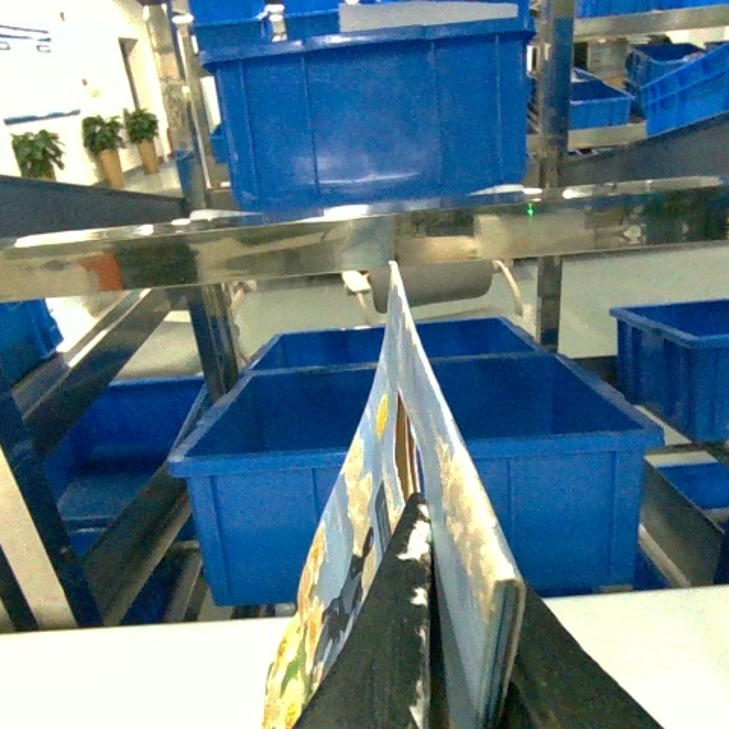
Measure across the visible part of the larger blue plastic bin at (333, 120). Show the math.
Physical size ≈ 31.8 cm
Opposite edges: (225, 131), (524, 101)
Apparent size = √((524 - 225)² + (131 - 101)²) = 301 px
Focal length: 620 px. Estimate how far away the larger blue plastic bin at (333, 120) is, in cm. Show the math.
Distance from the camera = focal length · physical size / apparent size = 620 · 31.8 / 301 = 65.5 cm
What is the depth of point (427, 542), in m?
0.084
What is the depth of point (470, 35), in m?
0.614
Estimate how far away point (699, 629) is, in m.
0.506
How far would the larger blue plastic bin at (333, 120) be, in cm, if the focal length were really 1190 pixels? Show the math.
Distance from the camera = focal length · physical size / apparent size = 1190 · 31.8 / 301 = 125.7 cm
